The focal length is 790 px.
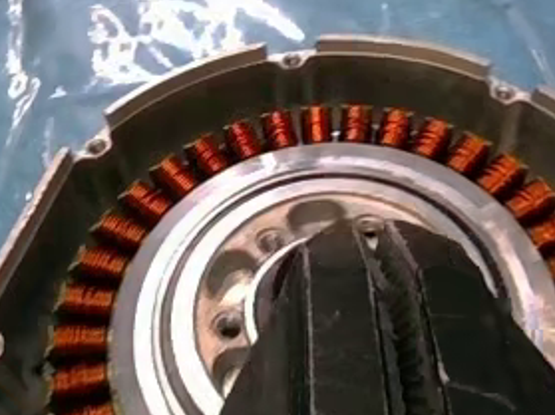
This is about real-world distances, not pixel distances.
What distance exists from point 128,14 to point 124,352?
97 millimetres

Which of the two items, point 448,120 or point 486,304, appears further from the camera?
point 448,120

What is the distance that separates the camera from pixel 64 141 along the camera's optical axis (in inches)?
6.37

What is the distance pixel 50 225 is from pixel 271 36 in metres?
0.077

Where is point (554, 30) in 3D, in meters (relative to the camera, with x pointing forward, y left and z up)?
(0.169, -0.061, 0.039)

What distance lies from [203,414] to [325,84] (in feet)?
0.186

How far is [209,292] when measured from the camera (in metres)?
0.112

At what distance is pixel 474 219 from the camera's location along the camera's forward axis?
114 millimetres

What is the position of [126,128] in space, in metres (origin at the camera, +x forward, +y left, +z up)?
(0.122, 0.024, 0.012)

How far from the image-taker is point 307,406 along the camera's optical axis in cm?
6.2

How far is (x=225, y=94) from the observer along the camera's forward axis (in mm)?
126

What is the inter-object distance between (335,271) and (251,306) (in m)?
0.026

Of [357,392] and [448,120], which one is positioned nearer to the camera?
[357,392]

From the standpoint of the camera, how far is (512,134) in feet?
0.406

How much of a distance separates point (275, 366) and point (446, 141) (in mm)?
64

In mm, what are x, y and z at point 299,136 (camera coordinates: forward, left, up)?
(128, -4, 12)

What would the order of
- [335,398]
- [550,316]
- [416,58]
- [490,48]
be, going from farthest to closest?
[490,48]
[416,58]
[550,316]
[335,398]

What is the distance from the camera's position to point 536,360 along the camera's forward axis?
7.2 cm

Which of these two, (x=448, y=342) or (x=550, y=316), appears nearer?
(x=448, y=342)

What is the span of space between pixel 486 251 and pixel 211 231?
0.040 m

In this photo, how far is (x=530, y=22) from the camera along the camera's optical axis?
0.562 ft

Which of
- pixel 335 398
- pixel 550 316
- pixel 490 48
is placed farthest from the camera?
pixel 490 48

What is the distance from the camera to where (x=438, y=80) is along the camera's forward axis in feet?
0.411
